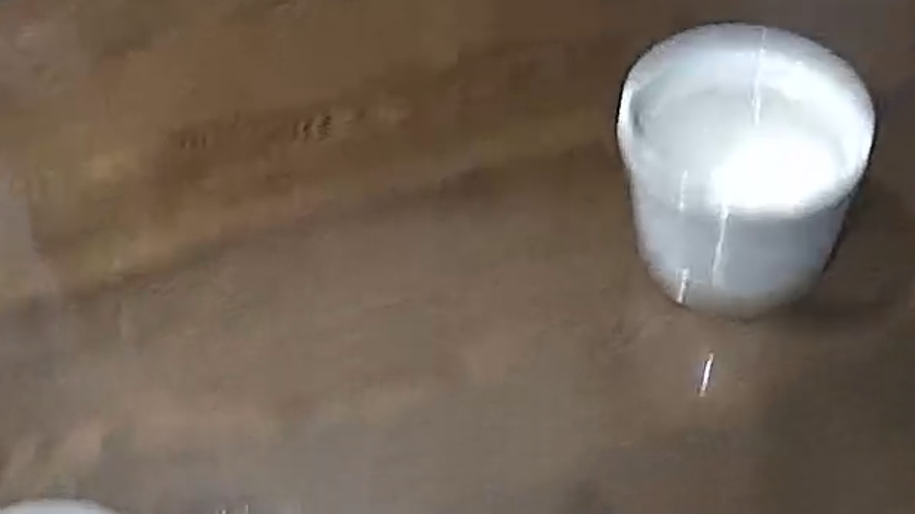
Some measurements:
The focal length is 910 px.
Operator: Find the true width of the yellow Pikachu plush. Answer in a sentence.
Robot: I don't see any yellow Pikachu plush in this image.
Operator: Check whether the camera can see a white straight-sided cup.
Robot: yep
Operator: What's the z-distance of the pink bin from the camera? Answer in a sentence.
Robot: This photo doesn't show any pink bin.
